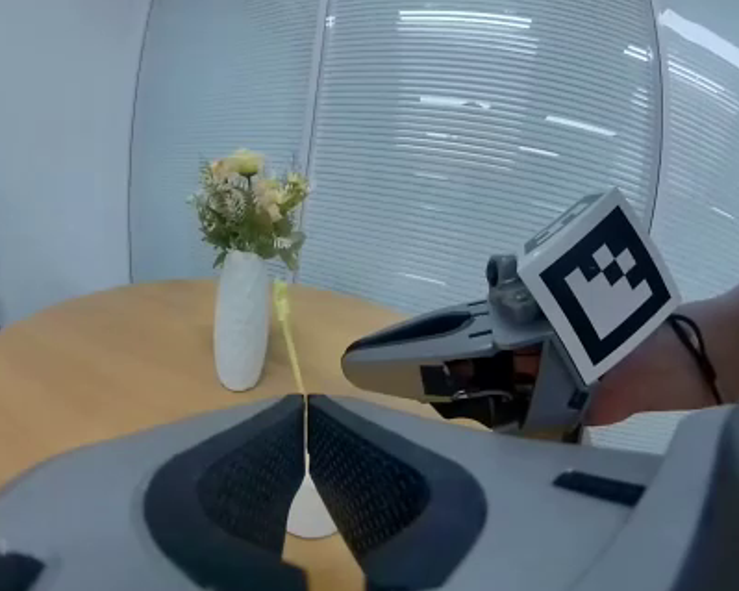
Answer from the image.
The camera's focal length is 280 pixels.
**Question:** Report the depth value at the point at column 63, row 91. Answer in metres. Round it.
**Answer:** 0.64 metres

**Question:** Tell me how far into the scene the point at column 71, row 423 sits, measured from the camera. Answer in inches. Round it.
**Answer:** 8 inches

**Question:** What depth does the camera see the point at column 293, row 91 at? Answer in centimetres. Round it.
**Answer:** 78 centimetres

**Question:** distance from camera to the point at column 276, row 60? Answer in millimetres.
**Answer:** 750 millimetres

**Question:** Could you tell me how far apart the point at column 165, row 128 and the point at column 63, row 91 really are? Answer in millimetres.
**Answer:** 679 millimetres

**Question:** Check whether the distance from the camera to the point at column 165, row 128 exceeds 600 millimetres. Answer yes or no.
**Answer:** Yes

